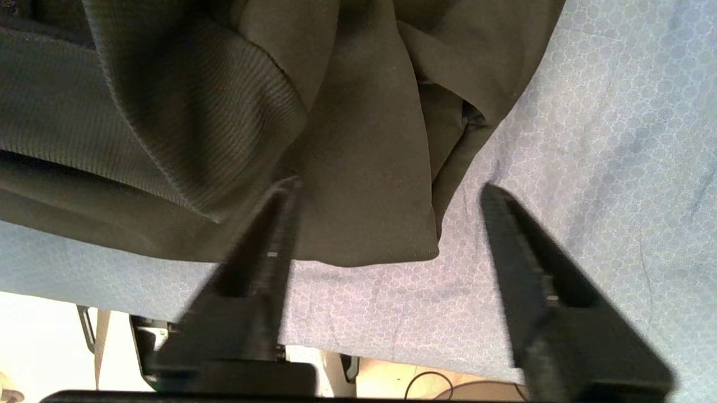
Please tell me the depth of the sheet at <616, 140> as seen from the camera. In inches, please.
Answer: 9.0 in.
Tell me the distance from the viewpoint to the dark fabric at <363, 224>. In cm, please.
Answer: 21.7 cm.
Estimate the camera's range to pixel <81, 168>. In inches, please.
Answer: 6.4 in.
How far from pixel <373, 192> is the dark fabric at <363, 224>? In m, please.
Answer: 0.022 m.
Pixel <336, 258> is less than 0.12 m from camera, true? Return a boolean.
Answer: False
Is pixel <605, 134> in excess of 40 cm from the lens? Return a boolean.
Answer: False
